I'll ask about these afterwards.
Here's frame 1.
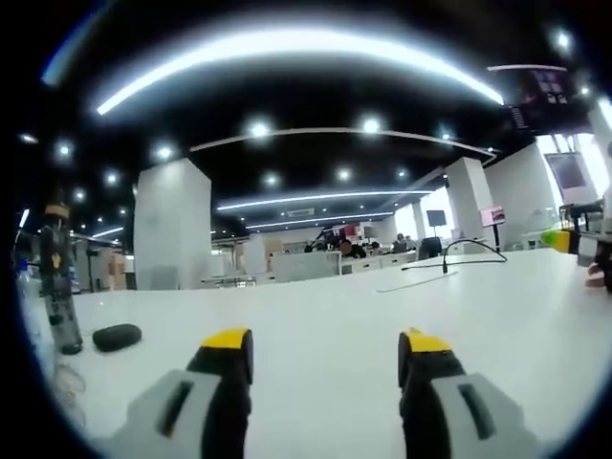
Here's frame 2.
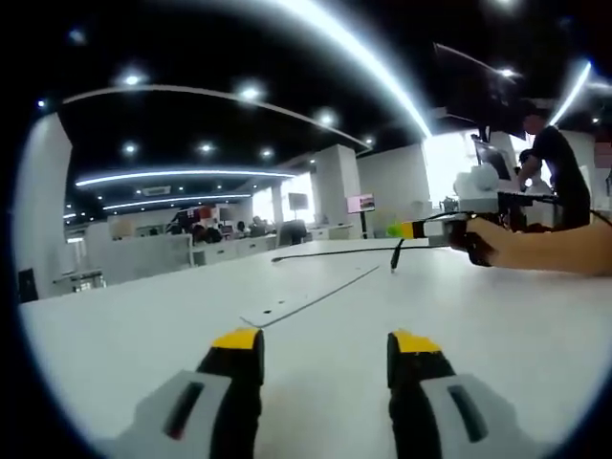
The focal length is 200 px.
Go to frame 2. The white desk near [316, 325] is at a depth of 0.21 m.
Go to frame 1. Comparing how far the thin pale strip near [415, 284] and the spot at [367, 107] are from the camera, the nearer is the thin pale strip near [415, 284].
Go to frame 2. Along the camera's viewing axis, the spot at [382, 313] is 0.21 m out.
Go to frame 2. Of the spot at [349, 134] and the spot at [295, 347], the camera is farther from the spot at [349, 134].
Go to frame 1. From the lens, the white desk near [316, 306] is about 0.48 m away.
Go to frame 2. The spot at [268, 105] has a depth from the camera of 2.34 m.
